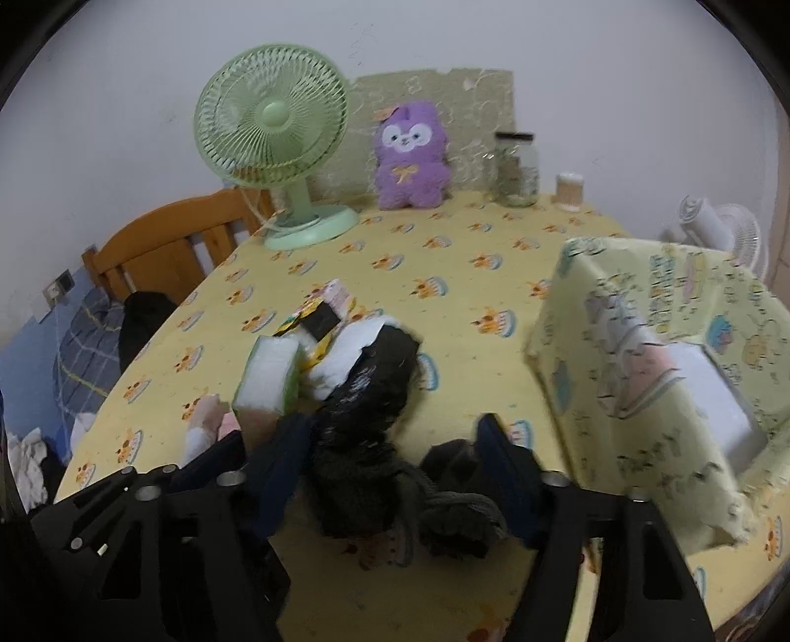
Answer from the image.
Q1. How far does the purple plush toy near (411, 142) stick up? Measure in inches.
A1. Its top is 7.2in up.

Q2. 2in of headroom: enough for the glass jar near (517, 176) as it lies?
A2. nope

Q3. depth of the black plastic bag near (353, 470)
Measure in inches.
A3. 4.5in from the camera.

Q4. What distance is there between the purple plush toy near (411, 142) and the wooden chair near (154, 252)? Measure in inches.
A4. Somewhere around 31.8in.

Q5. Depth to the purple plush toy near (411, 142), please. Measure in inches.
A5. 17.7in, roughly.

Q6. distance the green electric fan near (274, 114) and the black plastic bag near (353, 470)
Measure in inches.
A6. The distance is about 15.3in.

